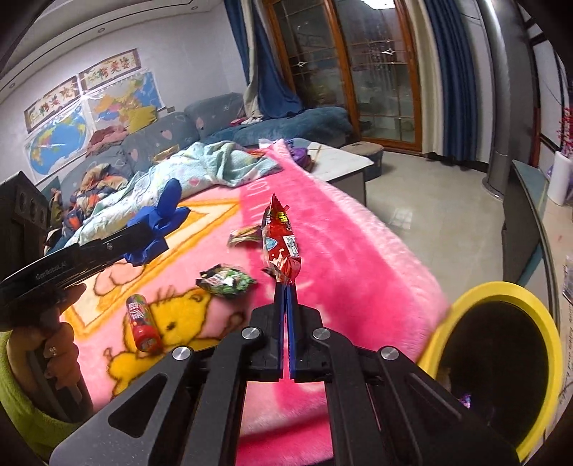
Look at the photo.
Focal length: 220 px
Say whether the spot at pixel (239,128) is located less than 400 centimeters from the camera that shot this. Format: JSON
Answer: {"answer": true}
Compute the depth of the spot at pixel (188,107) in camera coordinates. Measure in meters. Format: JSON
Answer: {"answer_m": 2.419}
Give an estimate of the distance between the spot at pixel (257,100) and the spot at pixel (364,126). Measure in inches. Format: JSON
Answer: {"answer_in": 50.9}
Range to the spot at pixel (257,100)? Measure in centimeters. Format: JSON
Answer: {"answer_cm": 222.6}
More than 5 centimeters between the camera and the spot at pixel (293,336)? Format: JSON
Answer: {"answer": true}
